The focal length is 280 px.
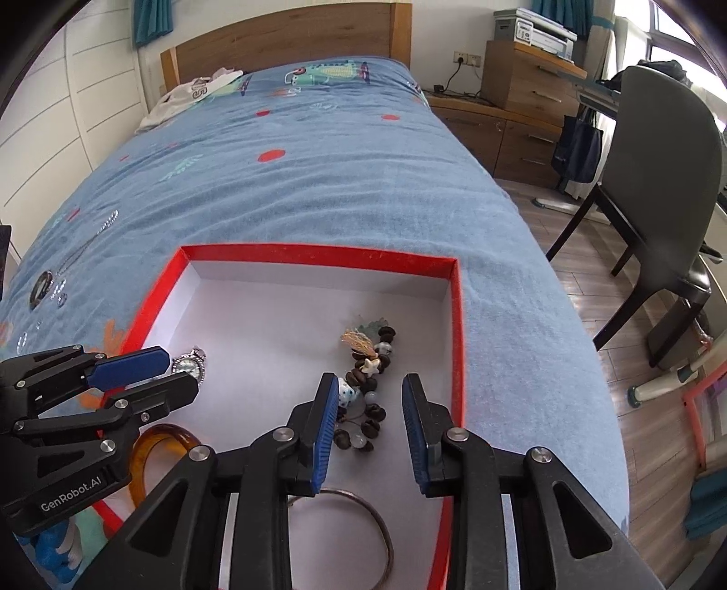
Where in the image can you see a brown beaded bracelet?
[368,386]

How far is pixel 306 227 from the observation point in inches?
9.25

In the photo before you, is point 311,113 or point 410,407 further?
point 311,113

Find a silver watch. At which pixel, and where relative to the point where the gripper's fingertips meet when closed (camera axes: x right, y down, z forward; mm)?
[190,366], offset (-117, 0, 22)

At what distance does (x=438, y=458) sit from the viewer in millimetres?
71

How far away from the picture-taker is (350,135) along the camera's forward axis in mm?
413

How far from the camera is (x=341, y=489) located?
120 millimetres

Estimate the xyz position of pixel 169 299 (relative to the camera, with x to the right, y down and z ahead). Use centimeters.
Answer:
(-14.9, -0.8, 17.0)

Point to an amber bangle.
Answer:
(155,447)

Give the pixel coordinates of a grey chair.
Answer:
(664, 182)

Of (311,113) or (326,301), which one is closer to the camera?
(326,301)

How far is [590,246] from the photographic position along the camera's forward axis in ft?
3.414

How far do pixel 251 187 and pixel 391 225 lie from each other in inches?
7.33

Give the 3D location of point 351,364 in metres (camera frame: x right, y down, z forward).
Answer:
(-0.011, 0.032, 0.161)

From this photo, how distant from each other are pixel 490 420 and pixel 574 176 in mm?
1500

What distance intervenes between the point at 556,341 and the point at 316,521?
19.3cm

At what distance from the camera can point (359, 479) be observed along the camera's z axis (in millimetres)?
123

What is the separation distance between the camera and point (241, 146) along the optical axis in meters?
0.408

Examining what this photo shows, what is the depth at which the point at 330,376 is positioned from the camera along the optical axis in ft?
0.370

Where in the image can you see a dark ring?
[41, 286]

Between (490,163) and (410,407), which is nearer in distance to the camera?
(410,407)

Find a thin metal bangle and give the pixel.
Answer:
(359, 522)

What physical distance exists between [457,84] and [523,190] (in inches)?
30.24
